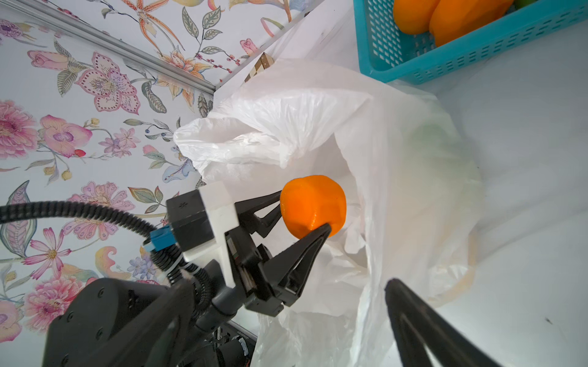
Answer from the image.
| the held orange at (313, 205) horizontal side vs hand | right |
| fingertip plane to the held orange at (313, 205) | 0.11 m |
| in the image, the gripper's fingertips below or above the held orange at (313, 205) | below |
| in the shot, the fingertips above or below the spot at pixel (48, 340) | above |
